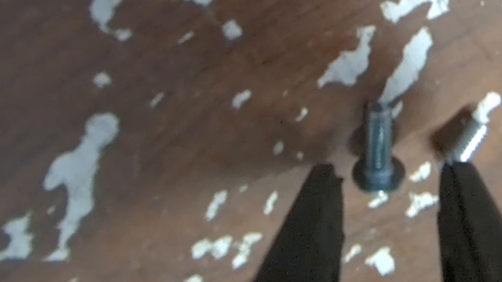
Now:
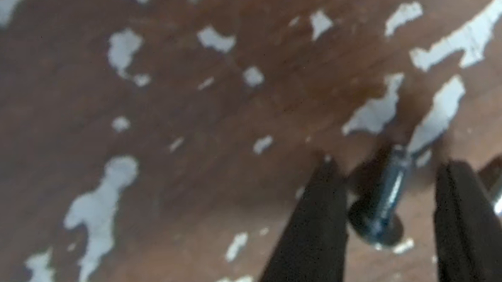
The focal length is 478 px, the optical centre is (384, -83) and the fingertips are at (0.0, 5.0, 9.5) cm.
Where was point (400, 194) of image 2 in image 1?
[380, 146]
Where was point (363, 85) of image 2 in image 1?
[337, 38]
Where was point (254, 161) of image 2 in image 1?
[233, 116]
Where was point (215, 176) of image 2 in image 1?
[195, 133]
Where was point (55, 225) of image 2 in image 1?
[34, 187]
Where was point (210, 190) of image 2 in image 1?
[190, 147]
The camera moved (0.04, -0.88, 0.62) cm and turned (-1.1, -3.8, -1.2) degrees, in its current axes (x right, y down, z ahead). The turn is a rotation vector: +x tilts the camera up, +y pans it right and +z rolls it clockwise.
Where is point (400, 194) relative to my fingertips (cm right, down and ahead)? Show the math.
Same point in image 1: (380, 146)
Lens distortion: small
Without the rotation = (380, 146) rotated by (1.1, 3.8, 1.2) degrees = (407, 135)
Disparity in y = 135 − 194 = -59 px
Pixels from centre = 135 − (-83) = 218 px
Depth = (focal length × move down − pixels from centre × move ahead) / disparity = (478 × (-0.88) − 218 × 0.62) / (-59) = (-420.64 − 135.16) / (-59) = -555.8 / (-59) = 9.4 cm
Right of the camera ≈ 0.3 cm
Down from the camera ≈ 5.1 cm
From the fingertips = (right, down, depth) − fingertips = (0.3, 5.1, 9.4) − (0.0, 5.0, 9.5) = (0.3, 0.1, -0.1) cm
Is that point where the fingertips would close? yes
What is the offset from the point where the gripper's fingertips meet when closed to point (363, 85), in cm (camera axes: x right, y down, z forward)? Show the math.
Same point in image 1: (337, 38)
Lens distortion: small
Without the rotation = (337, 38) rotated by (1.1, 3.8, 1.2) degrees = (367, 27)
Disparity in y = 27 − 85 = -58 px
Pixels from centre = 27 − (-83) = 110 px
Depth = (focal length × move down − pixels from centre × move ahead) / disparity = (478 × (-0.88) − 110 × 0.62) / (-58) = (-420.64 − 68.2) / (-58) = -488.84 / (-58) = 8.4 cm
Right of the camera ≈ -0.4 cm
Down from the camera ≈ 2.8 cm
From the fingertips = (right, down, depth) − fingertips = (-0.4, 2.8, 8.4) − (0.0, 5.0, 9.5) = (-0.4, -2.2, -1.1) cm
Is that point where the fingertips would close? no
